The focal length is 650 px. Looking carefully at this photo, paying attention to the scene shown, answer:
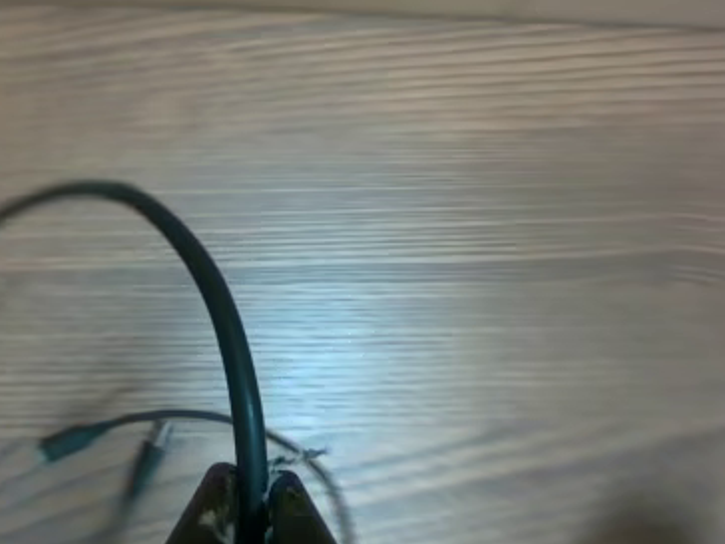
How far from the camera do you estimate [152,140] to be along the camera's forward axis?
1.186 ft

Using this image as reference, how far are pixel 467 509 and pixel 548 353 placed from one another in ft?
0.330

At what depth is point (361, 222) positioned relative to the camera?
38.3 centimetres

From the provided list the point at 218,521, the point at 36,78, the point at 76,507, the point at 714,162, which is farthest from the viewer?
the point at 714,162

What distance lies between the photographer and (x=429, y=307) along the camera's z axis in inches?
15.02

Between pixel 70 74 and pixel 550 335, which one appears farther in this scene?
pixel 550 335

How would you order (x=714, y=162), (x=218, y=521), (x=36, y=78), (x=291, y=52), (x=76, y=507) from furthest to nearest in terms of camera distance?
(x=714, y=162), (x=291, y=52), (x=36, y=78), (x=76, y=507), (x=218, y=521)

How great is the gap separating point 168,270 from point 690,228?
0.323 meters

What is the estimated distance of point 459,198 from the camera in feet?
1.317

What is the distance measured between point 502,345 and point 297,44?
0.716ft

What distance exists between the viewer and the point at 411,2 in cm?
40.5

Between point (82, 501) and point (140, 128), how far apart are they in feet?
0.679

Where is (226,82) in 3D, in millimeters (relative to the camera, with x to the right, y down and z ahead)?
(-82, -114, 380)

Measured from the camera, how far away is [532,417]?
38.3cm

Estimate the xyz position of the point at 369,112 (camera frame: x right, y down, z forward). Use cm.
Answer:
(0.3, -9.7, 39.9)

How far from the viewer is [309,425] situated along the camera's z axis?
35.0 centimetres

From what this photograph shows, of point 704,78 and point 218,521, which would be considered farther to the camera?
point 704,78

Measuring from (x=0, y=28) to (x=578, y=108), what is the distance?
1.181 ft

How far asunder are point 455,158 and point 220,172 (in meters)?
0.143

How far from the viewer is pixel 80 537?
0.308 m

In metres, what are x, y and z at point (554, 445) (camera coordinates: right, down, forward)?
(0.106, 0.097, 0.383)

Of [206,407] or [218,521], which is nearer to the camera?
[218,521]

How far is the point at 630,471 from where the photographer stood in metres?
0.391
